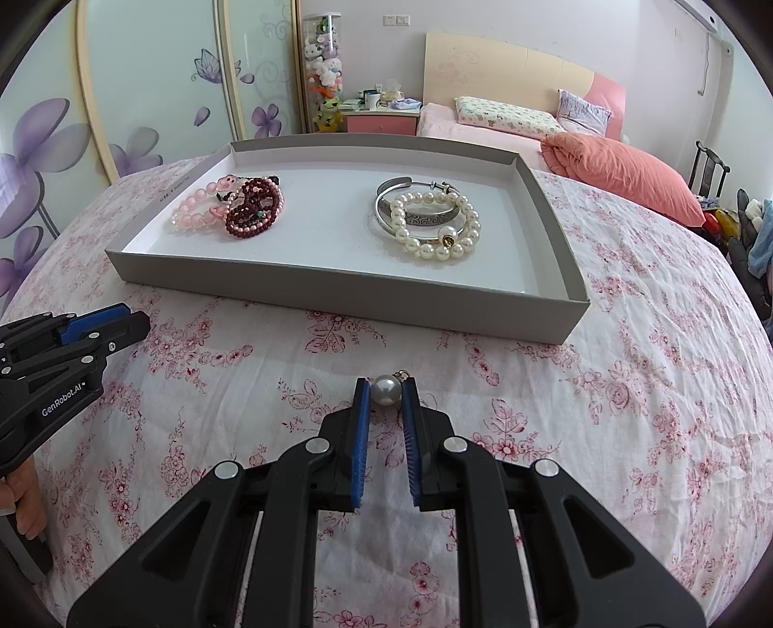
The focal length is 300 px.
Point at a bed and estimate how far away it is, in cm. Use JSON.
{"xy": [556, 140], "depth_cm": 99.9}
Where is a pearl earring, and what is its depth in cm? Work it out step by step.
Location: (385, 392)
Edges: (387, 374), (394, 404)
Span in the image = sqrt((394 - 387)^2 + (404 - 374)^2) = 31 px
True span ≈ 1.3 cm
Distance from the camera = focal length * true span / span in the image = 300 * 1.3 / 31 = 12.6 cm
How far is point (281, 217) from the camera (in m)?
0.217
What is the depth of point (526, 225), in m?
0.207
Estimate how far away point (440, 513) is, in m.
0.095
